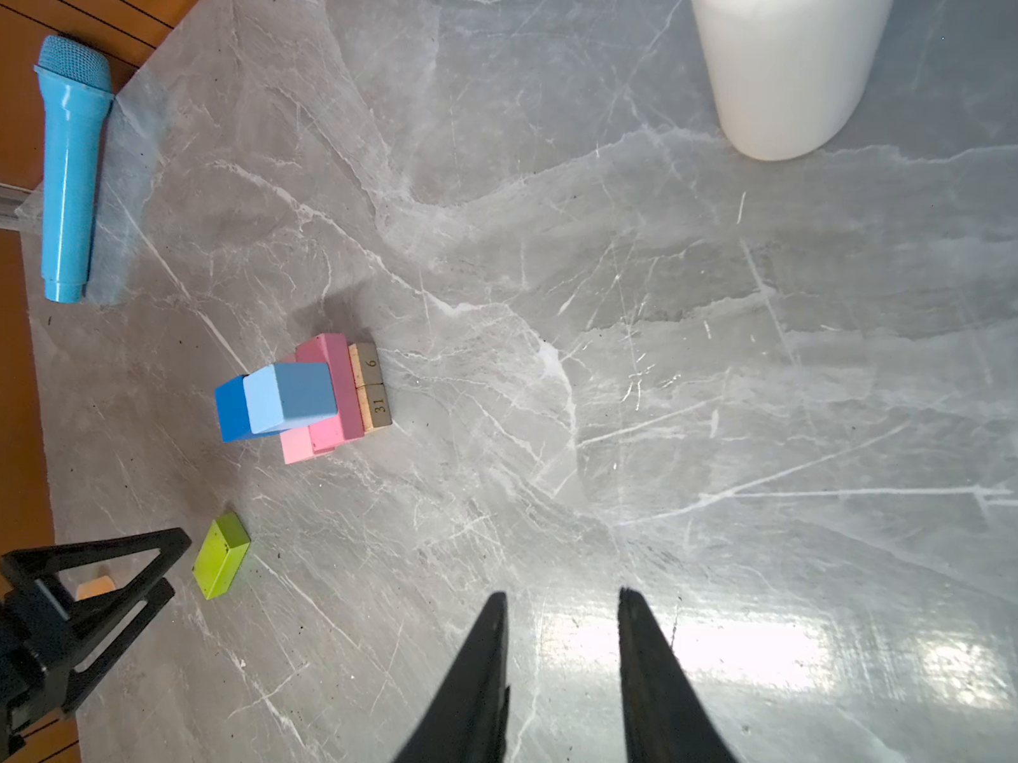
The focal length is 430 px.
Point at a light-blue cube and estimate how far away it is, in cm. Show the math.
Location: (287, 390)
Edges: (284, 364), (295, 428)
Size in the image = sqrt((295 - 284)^2 + (428 - 364)^2) = 65 px
Real size: about 3.2 cm
Depth = focal length * real size / size in the image = 430 * 3.2 / 65 = 21.2 cm
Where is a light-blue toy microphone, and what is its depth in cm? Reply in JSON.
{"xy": [76, 77], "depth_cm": 38.9}
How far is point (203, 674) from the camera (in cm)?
38.0
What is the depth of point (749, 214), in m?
0.173
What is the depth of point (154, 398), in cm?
40.3
